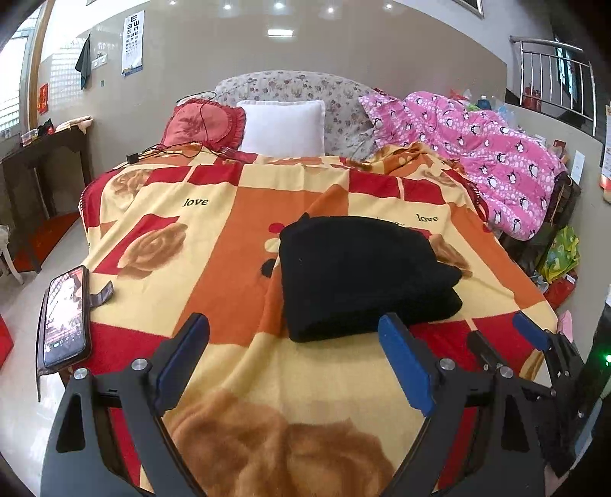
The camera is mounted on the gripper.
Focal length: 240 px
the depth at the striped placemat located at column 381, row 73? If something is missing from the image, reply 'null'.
null
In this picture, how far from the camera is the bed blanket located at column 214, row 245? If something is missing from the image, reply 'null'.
Approximately 32.7 cm
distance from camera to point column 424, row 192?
Approximately 49.0 cm
